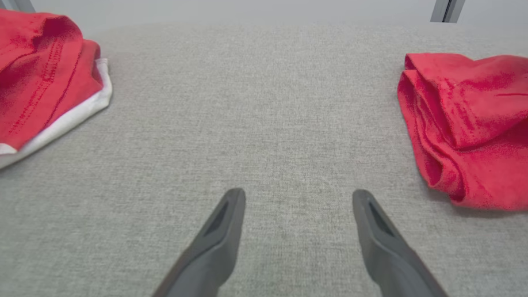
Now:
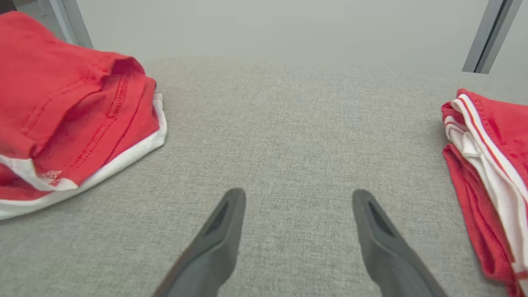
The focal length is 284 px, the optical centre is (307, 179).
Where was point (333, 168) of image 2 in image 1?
[284, 114]
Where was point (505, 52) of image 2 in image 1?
[471, 4]
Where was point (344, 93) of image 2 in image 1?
[300, 45]
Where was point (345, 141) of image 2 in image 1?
[298, 89]
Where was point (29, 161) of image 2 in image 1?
out of view
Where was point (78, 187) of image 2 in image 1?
[18, 152]
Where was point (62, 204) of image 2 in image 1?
[3, 171]
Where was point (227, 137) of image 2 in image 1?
[175, 93]
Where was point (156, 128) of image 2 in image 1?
[98, 88]
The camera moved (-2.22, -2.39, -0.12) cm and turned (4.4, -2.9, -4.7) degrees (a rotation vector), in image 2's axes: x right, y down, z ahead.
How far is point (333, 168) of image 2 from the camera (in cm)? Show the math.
Match in image 1: (284, 114)
Lens distortion: small
Without the rotation = (284, 114) rotated by (-4.4, 2.9, 4.7) degrees = (303, 136)
Disparity in y = 136 - 168 = -32 px
Pixels from centre = 136 - 179 = -43 px
Depth = (focal length * move down - pixels from centre * move ahead) / disparity = (284 * (-2.39) - (-43) * (-0.12)) / (-32) = (-678.76 - 5.16) / (-32) = -683.92 / (-32) = 21.4 cm
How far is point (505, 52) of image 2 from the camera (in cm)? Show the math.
Match in image 1: (471, 4)
Lens distortion: too large to triangulate
Estimated depth ~ 63.8 cm
